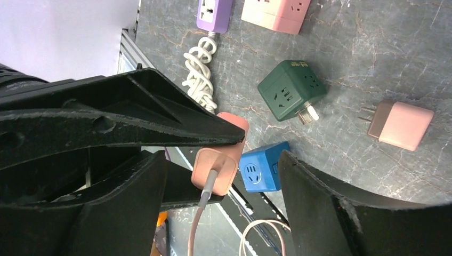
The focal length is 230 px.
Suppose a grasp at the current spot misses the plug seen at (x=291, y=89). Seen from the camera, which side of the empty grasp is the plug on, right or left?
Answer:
right
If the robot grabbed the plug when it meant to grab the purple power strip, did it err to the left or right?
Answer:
right
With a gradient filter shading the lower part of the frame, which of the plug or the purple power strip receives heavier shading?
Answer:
the plug
